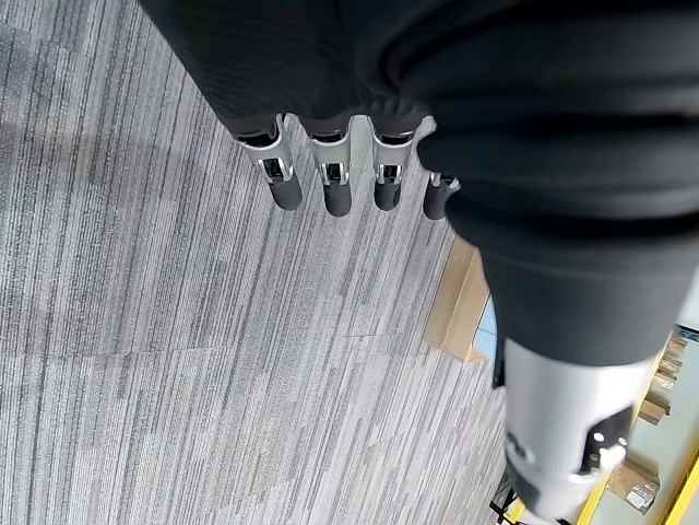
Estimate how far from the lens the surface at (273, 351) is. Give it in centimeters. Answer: 71.7 cm.
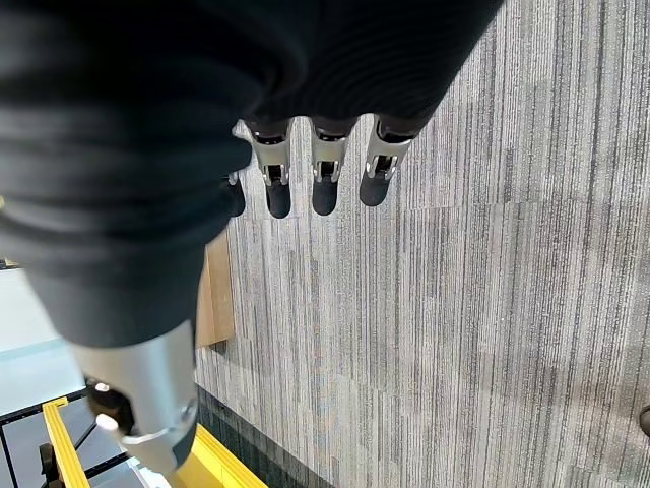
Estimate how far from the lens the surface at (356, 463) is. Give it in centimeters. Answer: 81.3 cm.
